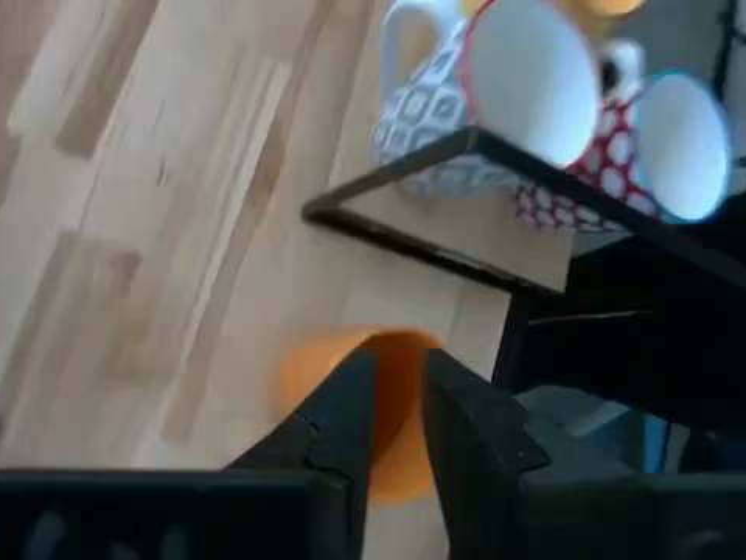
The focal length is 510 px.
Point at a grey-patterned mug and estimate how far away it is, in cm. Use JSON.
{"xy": [507, 78], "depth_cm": 22.2}
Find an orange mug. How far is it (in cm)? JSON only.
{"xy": [397, 344], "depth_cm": 27.0}
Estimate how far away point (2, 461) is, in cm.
25.9
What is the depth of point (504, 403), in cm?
7.8
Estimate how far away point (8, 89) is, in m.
0.267
